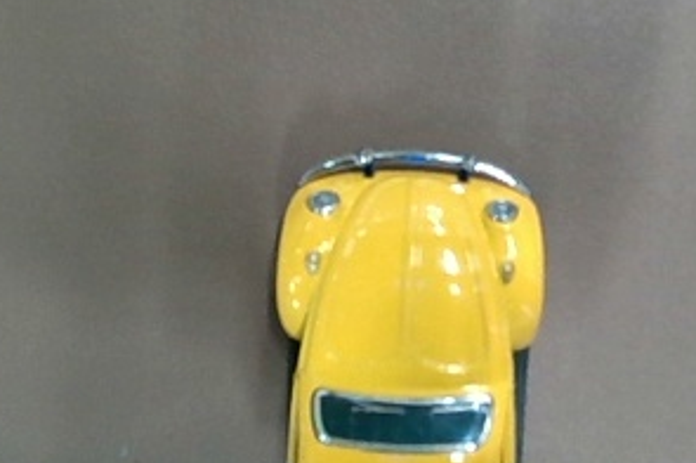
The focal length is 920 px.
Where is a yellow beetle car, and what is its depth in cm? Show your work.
Location: (404, 424)
Edge pixels: (289, 437), (517, 437)
Span in pixels = 517 - 289 = 228 px
True span ≈ 3.8 cm
Depth = focal length · true span / span in pixels = 920 · 3.8 / 228 = 15.3 cm
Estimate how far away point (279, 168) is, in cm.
17.2
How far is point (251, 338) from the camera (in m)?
0.177
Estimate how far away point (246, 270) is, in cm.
17.5
